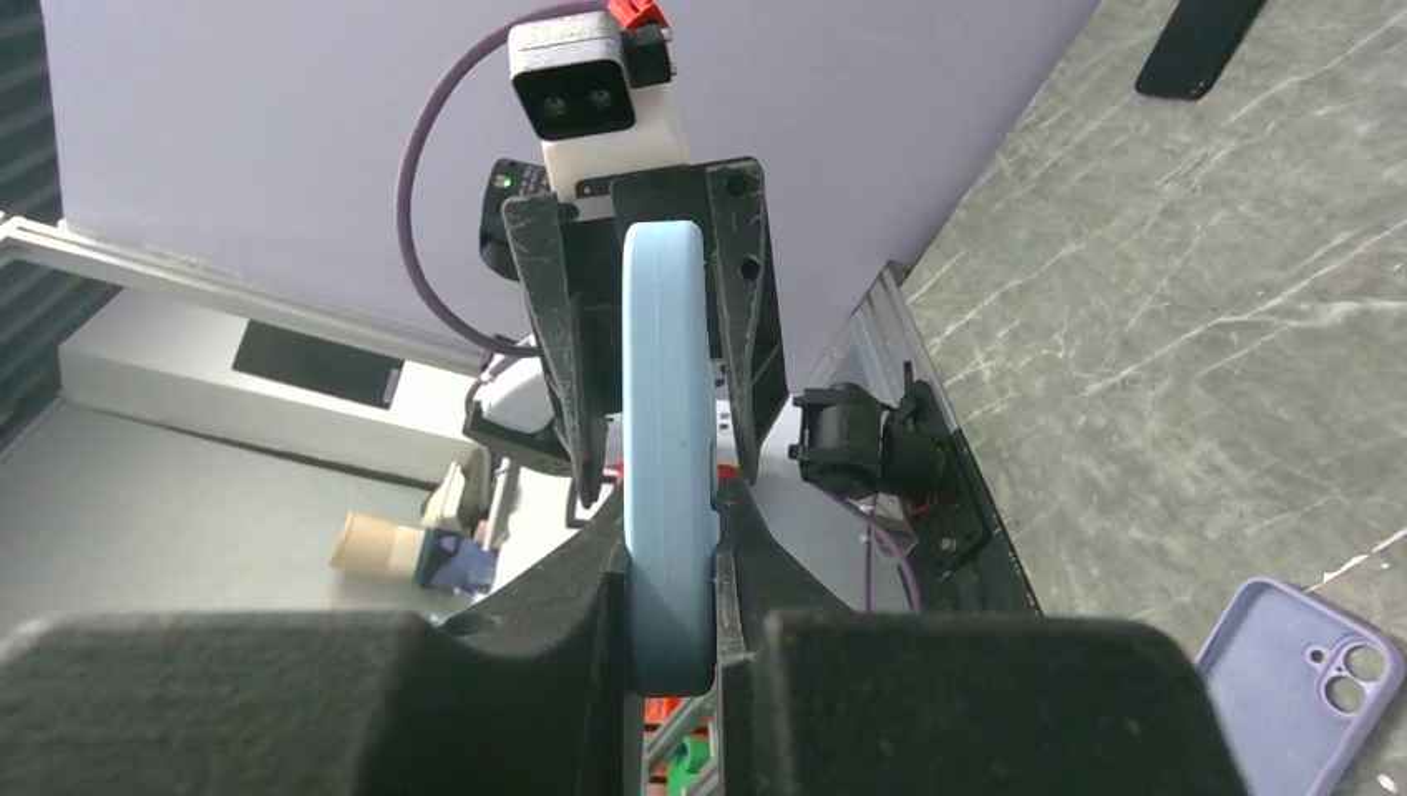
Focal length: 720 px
### Let me know the depth of the case at [669, 417]. Give it in cm. Round it.
about 11 centimeters

### how long is the case at [669, 417]
Give it in cm. Round it.
about 7 centimeters

